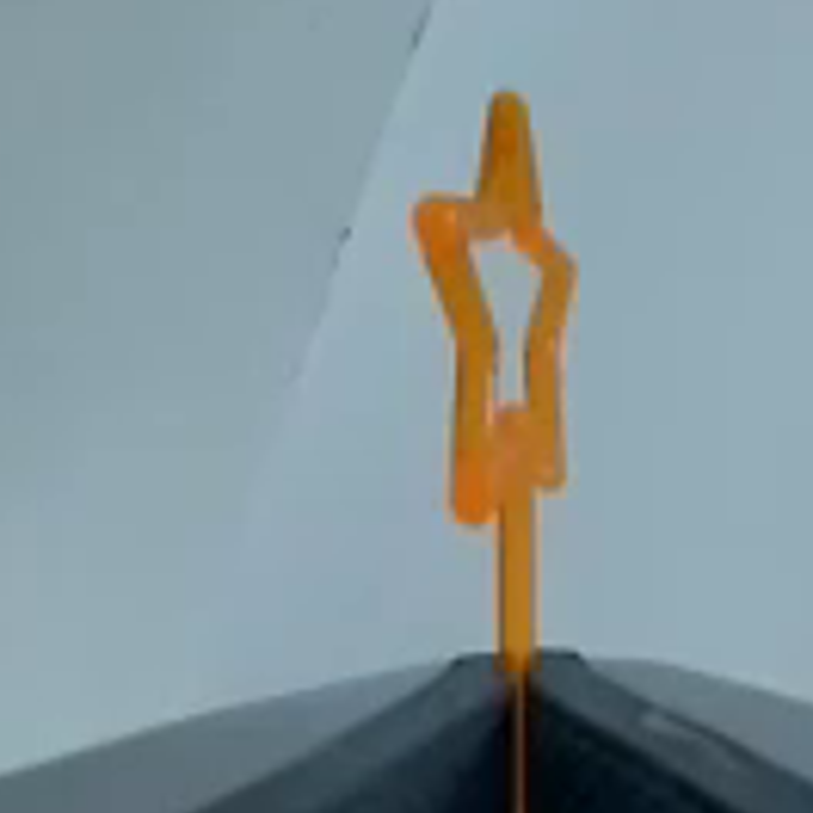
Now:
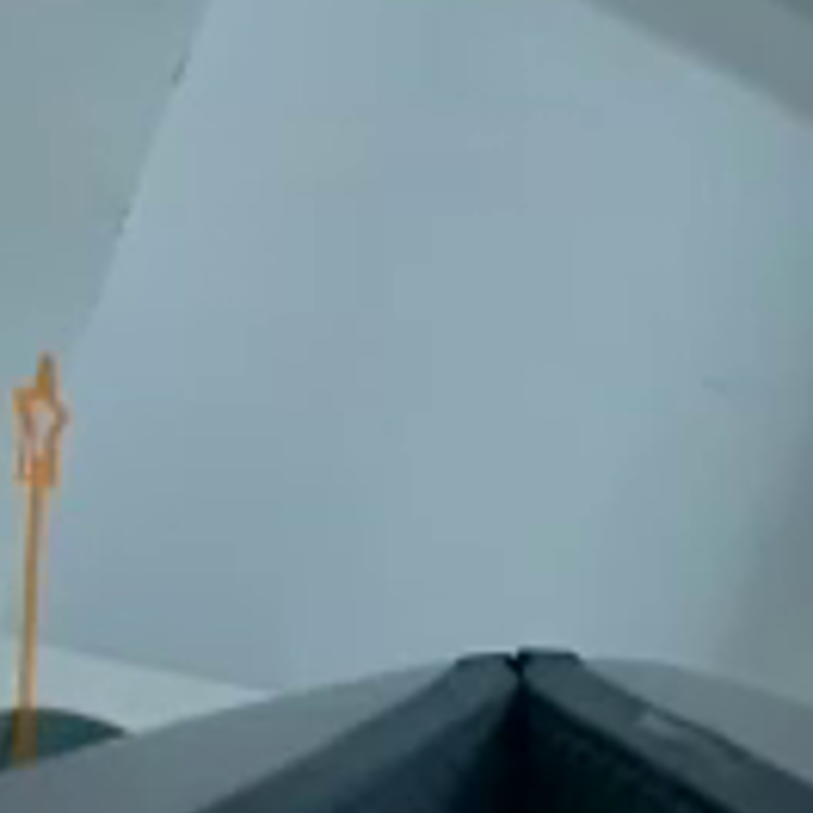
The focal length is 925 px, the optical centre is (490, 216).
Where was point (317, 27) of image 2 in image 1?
out of view
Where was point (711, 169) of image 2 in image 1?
out of view
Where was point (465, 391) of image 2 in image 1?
[701, 439]
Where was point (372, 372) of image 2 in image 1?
[596, 422]
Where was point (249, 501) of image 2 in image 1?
[446, 587]
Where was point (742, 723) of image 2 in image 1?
on the gripper
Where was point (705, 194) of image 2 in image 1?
out of view
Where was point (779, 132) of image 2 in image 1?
out of view
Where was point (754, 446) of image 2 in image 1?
out of view
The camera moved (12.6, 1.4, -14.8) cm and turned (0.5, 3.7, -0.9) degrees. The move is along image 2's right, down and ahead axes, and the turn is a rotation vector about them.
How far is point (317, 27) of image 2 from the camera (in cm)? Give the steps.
Match in image 1: out of view, so can't triangulate
Depth by eye ~ 71.9 cm
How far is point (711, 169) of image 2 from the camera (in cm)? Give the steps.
Match in image 1: out of view, so can't triangulate
Depth by eye ~ 86.1 cm
